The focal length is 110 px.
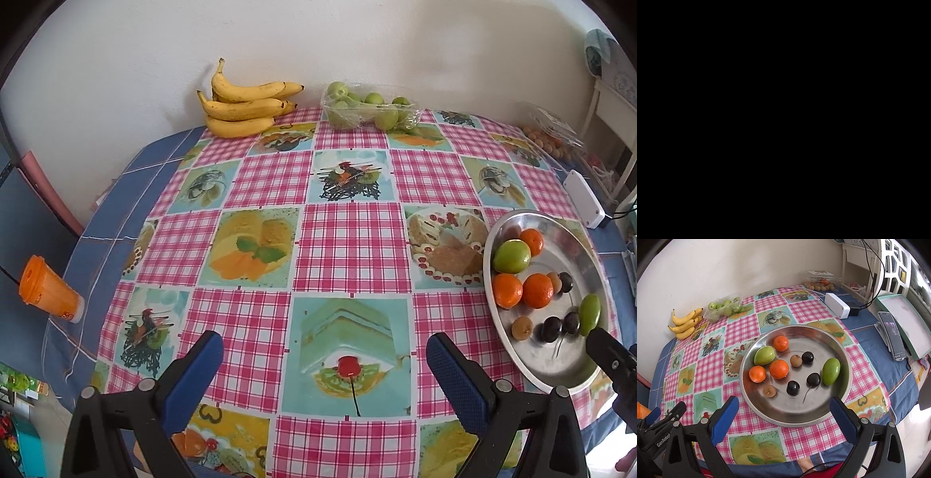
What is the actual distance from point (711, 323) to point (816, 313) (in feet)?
1.486

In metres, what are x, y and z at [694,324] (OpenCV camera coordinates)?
(-0.457, -0.209, 0.421)

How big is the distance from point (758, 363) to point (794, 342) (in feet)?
0.352

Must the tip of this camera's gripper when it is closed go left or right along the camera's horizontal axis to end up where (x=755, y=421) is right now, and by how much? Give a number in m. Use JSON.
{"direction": "left", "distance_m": 0.058}

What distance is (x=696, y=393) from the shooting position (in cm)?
25.1

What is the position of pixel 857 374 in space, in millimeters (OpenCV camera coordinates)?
(171, 21, 219)

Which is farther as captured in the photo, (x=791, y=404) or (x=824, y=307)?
(x=824, y=307)

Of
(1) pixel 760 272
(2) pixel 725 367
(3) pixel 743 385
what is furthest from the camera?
(1) pixel 760 272

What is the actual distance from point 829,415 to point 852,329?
267 millimetres

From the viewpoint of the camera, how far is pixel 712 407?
0.226 m

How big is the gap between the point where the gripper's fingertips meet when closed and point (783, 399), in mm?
96

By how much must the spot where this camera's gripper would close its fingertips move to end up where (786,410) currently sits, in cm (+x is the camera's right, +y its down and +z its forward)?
(0.6, 5.1, 7.8)

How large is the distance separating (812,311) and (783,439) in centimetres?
37.4

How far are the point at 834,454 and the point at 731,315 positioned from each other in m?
0.560

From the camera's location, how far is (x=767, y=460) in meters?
0.156

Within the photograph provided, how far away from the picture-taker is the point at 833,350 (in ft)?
0.789

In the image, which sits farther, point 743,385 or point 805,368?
point 805,368

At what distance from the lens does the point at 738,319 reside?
0.379 metres

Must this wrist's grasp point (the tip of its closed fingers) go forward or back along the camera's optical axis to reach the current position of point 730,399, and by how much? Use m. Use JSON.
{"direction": "back", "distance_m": 0.036}

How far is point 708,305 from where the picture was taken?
38.9 cm

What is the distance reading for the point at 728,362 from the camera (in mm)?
288

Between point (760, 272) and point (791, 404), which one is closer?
point (791, 404)

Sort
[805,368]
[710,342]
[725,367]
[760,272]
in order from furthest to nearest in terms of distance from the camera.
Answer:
1. [760,272]
2. [710,342]
3. [725,367]
4. [805,368]

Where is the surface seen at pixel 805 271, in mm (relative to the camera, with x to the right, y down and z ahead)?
(114, -479, 421)

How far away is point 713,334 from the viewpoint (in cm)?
36.5

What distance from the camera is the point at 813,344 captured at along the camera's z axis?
0.271 metres

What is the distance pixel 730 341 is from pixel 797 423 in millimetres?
307
